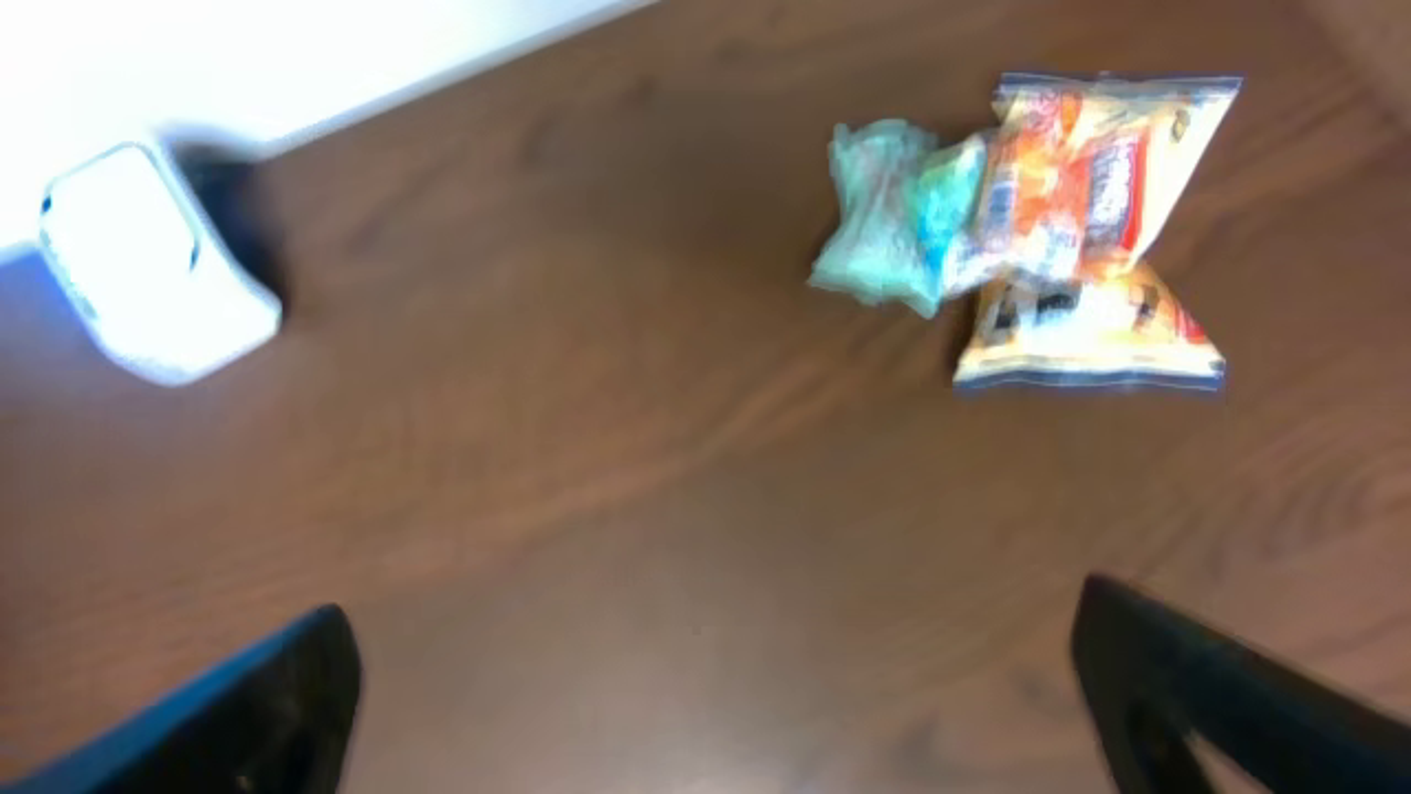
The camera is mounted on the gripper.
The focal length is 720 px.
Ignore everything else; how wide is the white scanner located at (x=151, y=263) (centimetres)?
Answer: 9.9 centimetres or so.
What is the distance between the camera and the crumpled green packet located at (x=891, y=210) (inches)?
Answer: The camera is 17.6 inches from the crumpled green packet located at (x=891, y=210).
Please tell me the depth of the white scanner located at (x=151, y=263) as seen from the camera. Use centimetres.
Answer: I'd say 44.3 centimetres.
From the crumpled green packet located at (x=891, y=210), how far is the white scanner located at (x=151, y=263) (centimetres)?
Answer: Approximately 46.4 centimetres.
